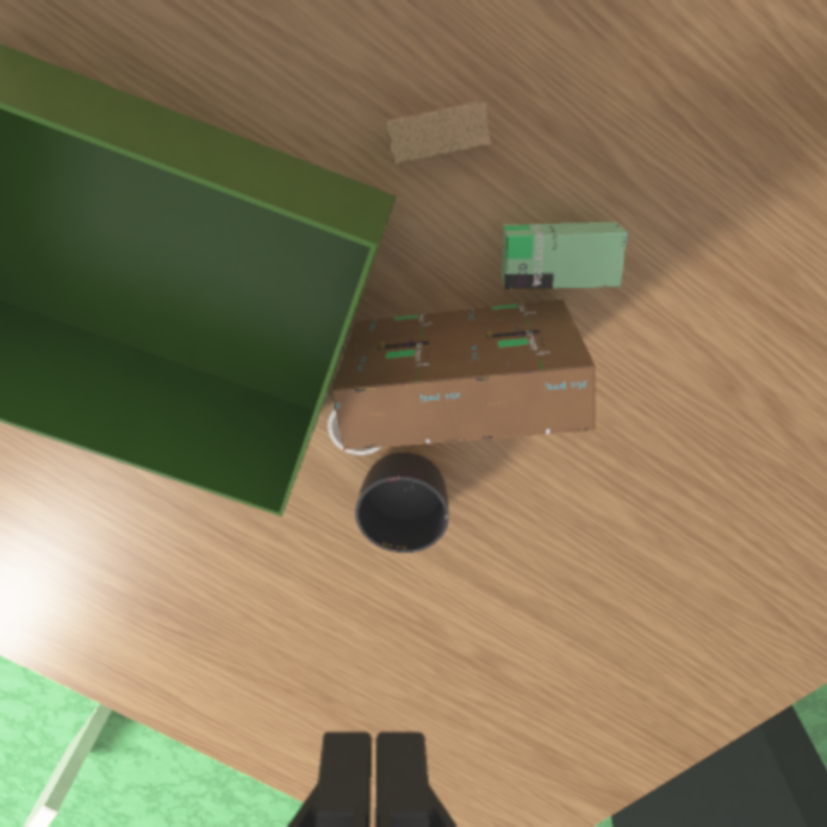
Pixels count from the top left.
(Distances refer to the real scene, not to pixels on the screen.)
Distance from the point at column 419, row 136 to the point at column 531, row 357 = 13.0 centimetres
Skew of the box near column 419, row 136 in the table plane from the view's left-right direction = 10°
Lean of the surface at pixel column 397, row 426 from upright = 90°
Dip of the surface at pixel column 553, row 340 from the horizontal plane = 90°
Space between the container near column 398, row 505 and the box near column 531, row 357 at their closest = 5.9 centimetres
